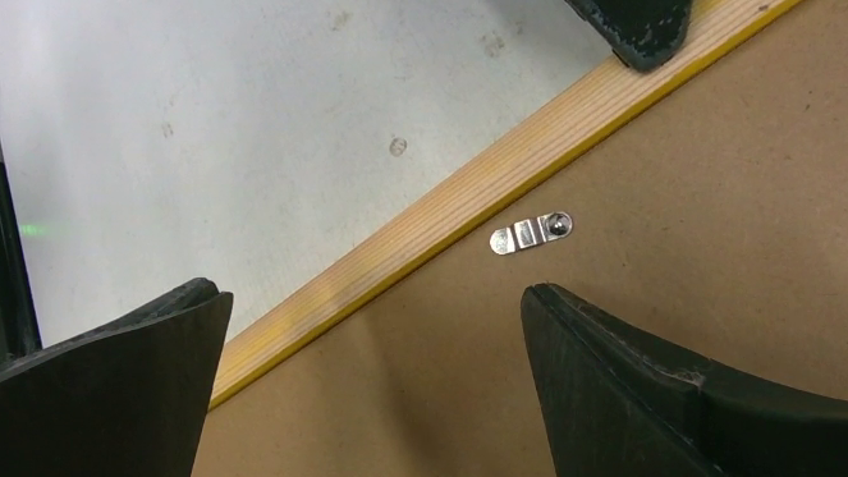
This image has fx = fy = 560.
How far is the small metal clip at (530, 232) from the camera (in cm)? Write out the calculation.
Physical size ~ 2.5 cm
Edges: (490, 244), (572, 221)
Size in pixels = sqrt((572 - 490)**2 + (244 - 221)**2) = 85 px
Distance from the camera = focal length * physical size / size in pixels = 560 * 2.5 / 85 = 16.5 cm
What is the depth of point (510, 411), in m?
0.16
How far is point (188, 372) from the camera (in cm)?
12.3
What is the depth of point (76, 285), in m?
0.29
